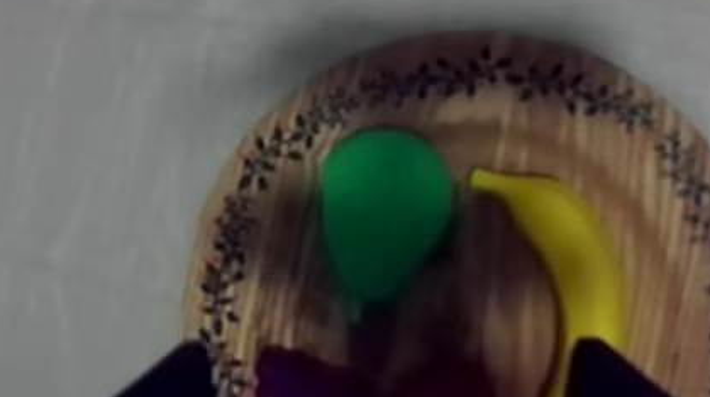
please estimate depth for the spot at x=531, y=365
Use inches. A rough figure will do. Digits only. 13
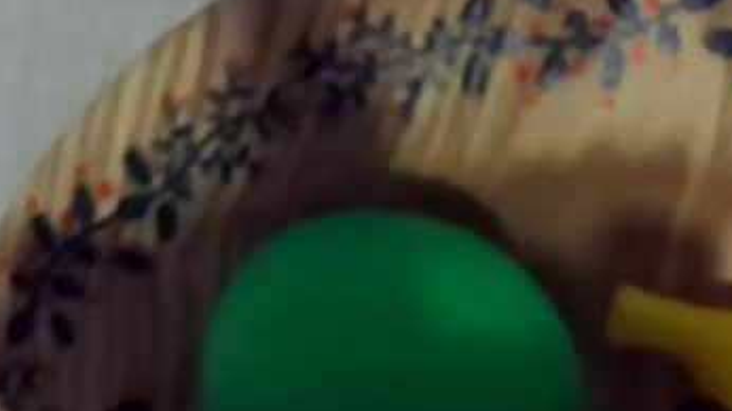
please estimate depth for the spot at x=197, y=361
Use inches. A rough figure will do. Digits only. 6
